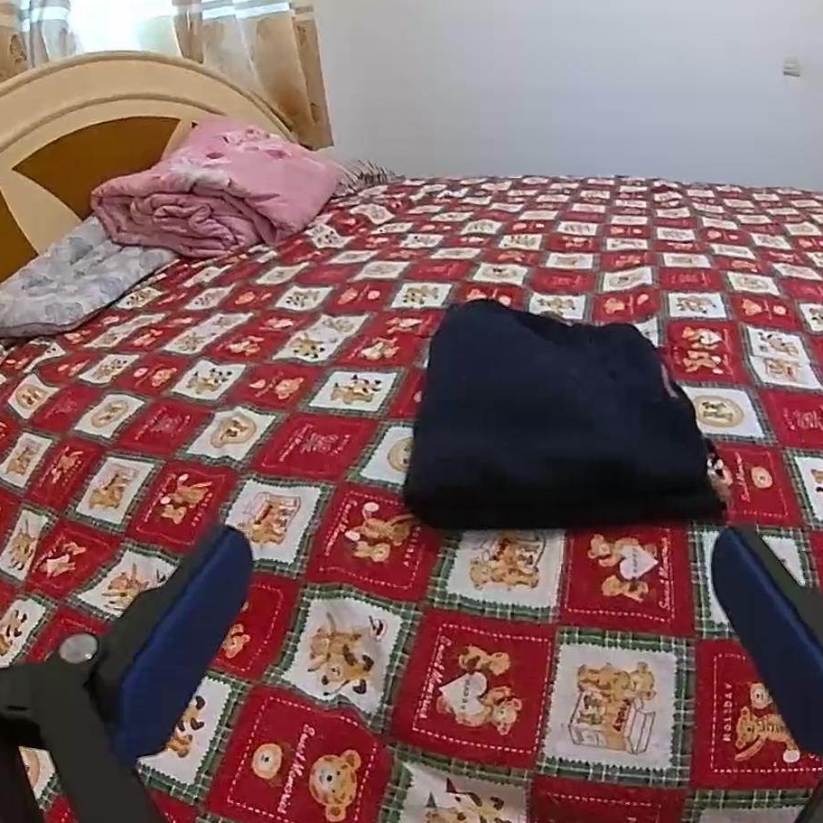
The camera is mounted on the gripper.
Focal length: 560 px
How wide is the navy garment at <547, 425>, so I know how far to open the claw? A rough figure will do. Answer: Roughly 0.21 meters.
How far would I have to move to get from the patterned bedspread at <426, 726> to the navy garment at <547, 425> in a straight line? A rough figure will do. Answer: Roughly 0.22 meters.
